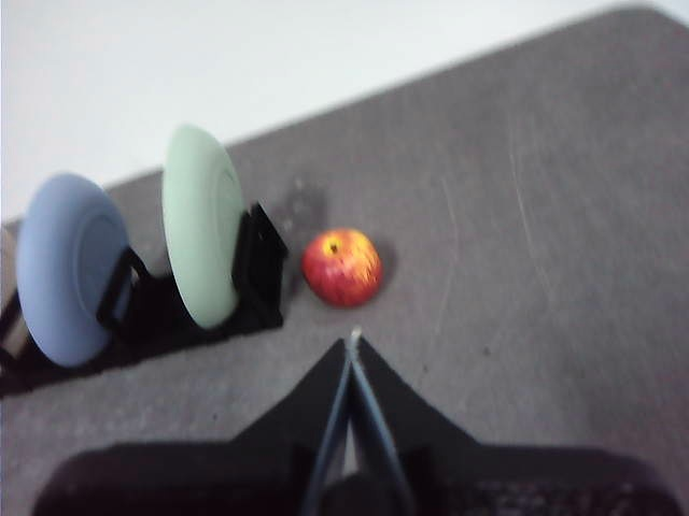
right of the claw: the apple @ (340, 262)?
No

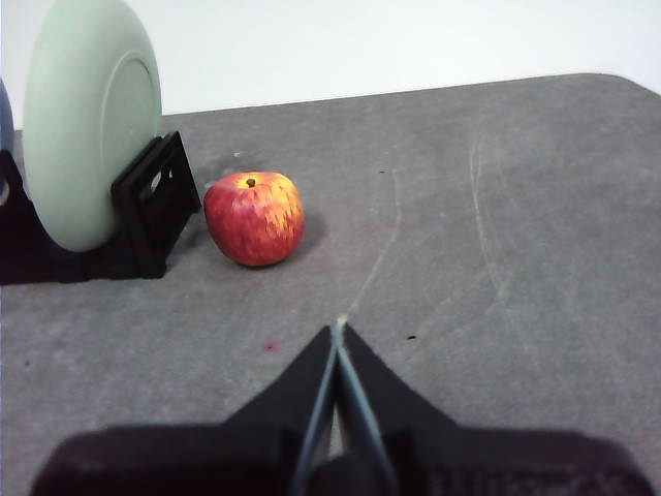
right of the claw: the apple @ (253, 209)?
No

